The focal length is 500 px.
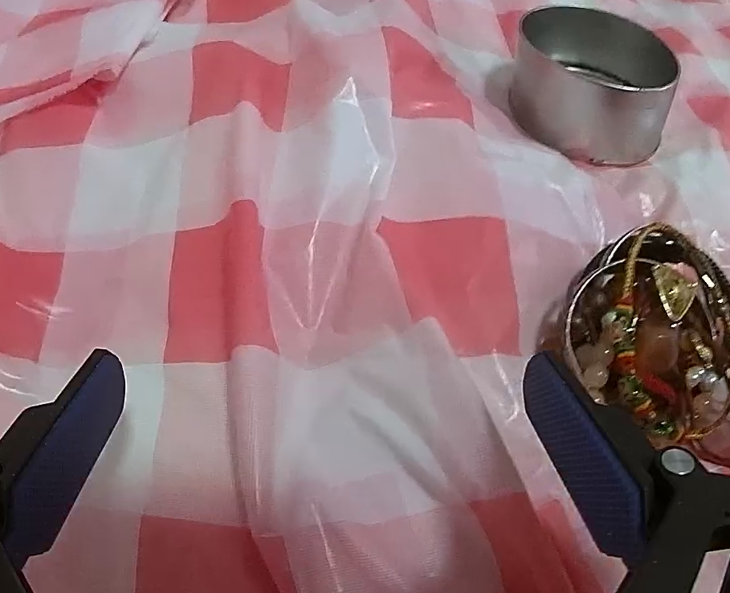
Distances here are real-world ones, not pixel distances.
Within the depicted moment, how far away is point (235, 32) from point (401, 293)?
18.1cm

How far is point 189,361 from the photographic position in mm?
160

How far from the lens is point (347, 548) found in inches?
4.89

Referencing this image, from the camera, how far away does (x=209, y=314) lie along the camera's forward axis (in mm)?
167

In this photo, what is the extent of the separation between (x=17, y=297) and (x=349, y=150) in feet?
0.495

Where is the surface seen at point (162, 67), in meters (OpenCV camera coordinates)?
(-0.103, -0.114, 0.217)

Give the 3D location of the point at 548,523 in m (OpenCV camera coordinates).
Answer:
(0.053, 0.066, 0.125)

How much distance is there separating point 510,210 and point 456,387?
0.082 m

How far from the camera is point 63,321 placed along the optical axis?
169 mm

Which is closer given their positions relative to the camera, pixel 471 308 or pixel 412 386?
pixel 412 386

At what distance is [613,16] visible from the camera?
0.809ft

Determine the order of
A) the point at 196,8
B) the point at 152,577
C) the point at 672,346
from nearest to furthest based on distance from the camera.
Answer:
1. the point at 152,577
2. the point at 672,346
3. the point at 196,8

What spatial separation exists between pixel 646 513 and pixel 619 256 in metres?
0.123

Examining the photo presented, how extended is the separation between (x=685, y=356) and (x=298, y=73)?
212mm

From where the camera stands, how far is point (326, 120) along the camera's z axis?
195mm

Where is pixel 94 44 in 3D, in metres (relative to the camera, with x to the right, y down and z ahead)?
(-0.150, -0.136, 0.219)

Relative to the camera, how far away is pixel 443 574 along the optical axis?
119mm

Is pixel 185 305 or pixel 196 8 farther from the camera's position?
pixel 196 8

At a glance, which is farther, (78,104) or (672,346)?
(78,104)

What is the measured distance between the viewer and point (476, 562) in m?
0.120

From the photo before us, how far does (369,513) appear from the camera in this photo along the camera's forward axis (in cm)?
13.0

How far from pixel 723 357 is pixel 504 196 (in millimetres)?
112

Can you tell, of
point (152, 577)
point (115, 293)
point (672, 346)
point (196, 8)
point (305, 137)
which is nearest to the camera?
point (152, 577)
